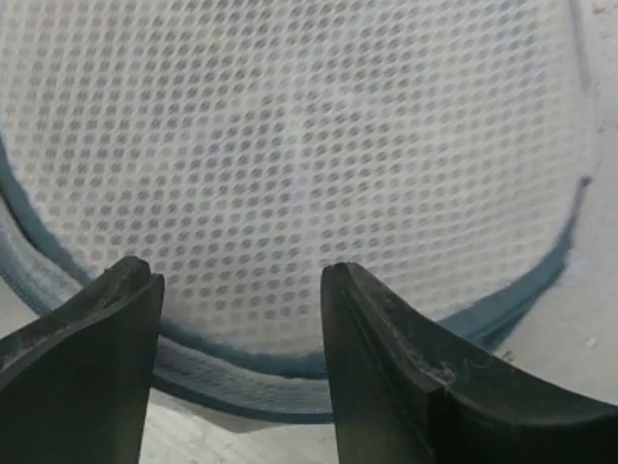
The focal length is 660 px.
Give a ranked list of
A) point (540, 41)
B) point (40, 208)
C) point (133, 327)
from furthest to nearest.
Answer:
point (540, 41)
point (40, 208)
point (133, 327)

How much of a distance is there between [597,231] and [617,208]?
0.041ft

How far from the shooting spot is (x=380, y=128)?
16.8 cm

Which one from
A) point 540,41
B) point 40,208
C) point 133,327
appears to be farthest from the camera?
point 540,41

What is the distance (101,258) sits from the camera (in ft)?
0.499

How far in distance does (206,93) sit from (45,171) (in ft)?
0.144

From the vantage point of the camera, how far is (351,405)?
0.366 ft

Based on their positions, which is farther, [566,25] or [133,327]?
[566,25]

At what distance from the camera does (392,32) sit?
17.1 cm

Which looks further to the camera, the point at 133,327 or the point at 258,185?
the point at 258,185

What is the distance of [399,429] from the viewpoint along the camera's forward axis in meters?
0.080

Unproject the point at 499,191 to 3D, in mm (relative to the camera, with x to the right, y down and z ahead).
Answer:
(47, -10, 169)

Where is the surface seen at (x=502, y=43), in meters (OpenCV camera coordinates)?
(0.050, -0.049, 0.174)

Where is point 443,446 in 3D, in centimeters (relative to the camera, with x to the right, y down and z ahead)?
(1.2, 2.0, 6.4)

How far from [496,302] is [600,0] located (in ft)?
0.629

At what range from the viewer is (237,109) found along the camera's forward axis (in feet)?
0.536

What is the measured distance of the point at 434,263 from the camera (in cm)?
16.3

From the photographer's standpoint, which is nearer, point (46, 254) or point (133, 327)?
point (133, 327)

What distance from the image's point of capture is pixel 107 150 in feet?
0.517

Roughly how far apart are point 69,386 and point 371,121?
0.108 m

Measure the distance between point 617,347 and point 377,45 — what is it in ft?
0.581

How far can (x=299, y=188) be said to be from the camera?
163mm

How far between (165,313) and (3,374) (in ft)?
0.248
